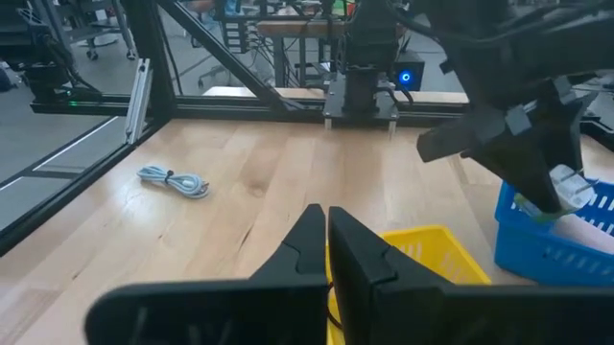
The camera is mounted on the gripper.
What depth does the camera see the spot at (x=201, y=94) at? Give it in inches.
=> 25.5 in
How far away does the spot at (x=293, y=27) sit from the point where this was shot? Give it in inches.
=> 63.7 in
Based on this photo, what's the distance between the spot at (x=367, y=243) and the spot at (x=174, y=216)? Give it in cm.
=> 31.5 cm
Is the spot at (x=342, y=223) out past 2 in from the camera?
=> yes
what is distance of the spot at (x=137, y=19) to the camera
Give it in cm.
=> 49.2 cm
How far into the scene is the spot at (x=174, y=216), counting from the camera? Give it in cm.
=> 34.5 cm
